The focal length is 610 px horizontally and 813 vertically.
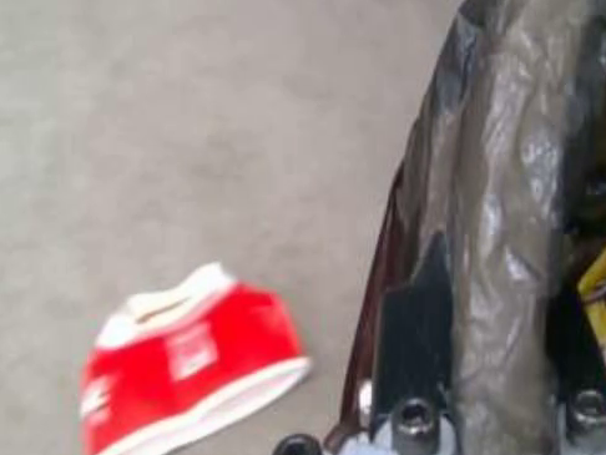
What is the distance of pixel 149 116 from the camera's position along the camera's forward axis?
574 millimetres

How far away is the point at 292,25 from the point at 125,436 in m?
0.35

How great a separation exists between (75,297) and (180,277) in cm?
7.4

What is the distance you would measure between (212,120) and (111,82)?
0.10m

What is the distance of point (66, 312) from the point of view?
1.565ft

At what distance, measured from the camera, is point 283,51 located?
0.62m

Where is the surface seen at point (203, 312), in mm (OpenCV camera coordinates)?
(-69, 46, 457)

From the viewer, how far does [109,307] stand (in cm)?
47.9

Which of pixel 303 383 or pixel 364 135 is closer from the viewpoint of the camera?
pixel 303 383

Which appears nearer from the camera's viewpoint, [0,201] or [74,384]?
[74,384]

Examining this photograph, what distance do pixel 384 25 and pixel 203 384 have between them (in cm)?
35.2

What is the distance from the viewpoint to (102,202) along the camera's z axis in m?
0.53

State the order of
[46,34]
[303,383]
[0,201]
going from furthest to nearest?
[46,34] > [0,201] > [303,383]

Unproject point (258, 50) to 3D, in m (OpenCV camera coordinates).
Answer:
(-0.040, -0.129, 0.616)

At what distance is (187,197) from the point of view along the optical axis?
0.53m

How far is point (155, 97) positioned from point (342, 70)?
17.3 centimetres

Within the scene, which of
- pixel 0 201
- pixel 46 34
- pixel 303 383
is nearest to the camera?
pixel 303 383

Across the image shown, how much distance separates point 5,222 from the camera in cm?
51.8

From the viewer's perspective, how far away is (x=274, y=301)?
1.541 feet

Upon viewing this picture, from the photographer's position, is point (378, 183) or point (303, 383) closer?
point (303, 383)

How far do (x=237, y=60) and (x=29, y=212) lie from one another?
207mm

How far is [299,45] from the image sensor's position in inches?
24.41

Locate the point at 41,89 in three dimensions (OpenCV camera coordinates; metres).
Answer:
(-0.226, -0.091, 0.589)
